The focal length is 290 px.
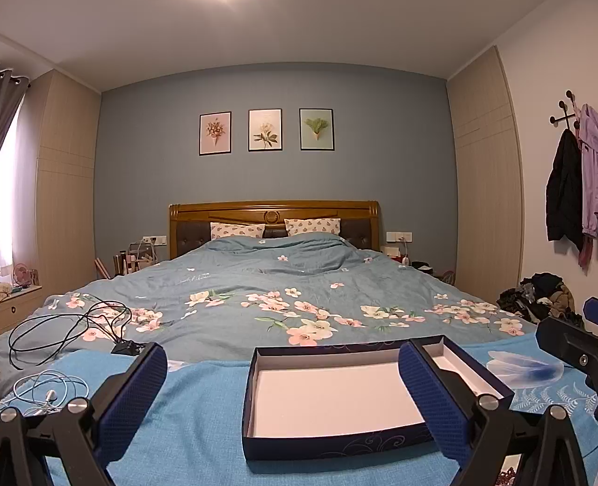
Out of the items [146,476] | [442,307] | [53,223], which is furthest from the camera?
[53,223]

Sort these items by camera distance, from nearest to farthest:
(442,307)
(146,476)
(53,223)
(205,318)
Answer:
1. (146,476)
2. (205,318)
3. (442,307)
4. (53,223)

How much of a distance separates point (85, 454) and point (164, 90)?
303.8cm

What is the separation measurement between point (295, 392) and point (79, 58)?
2.85m

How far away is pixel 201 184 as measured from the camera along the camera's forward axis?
2406 mm

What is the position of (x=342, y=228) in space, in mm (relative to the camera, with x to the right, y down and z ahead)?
(354, -122, 2307)

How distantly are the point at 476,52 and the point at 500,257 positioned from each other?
1786 mm

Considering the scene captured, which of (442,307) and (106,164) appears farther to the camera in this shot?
(106,164)

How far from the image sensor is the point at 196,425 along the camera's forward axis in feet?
0.80

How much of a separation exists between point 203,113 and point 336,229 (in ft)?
5.25

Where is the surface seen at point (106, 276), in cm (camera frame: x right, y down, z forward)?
(-187.0, 29.8, 234.8)

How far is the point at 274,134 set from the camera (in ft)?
7.87

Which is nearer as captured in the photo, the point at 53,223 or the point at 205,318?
the point at 205,318

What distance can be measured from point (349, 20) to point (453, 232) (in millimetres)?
2091

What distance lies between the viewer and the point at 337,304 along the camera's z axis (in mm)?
987

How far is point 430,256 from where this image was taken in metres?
2.53

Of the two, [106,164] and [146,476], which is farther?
[106,164]

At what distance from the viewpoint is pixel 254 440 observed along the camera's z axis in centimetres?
20.0

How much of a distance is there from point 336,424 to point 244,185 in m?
2.32

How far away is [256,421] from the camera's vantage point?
0.26 meters

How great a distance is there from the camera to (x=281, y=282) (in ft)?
3.83

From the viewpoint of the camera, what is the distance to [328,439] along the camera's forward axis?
0.671 ft

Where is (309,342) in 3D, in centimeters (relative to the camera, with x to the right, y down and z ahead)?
(2.5, 21.3, 59.7)
